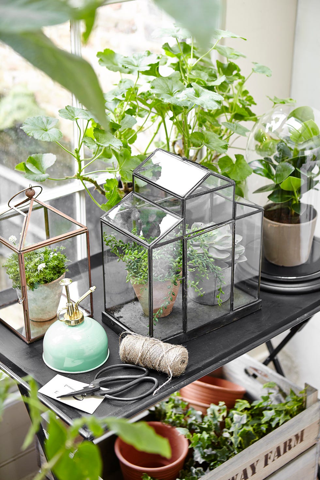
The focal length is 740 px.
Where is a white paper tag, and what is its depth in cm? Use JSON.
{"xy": [71, 386], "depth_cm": 118.1}
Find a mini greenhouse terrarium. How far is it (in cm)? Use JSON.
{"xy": [180, 251], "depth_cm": 123.1}
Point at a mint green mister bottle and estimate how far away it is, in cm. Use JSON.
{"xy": [75, 339], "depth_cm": 120.2}
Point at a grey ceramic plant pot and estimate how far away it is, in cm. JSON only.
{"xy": [288, 242], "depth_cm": 145.1}
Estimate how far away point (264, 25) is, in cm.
174.0
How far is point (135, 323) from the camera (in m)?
1.290
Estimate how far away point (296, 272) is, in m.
1.470
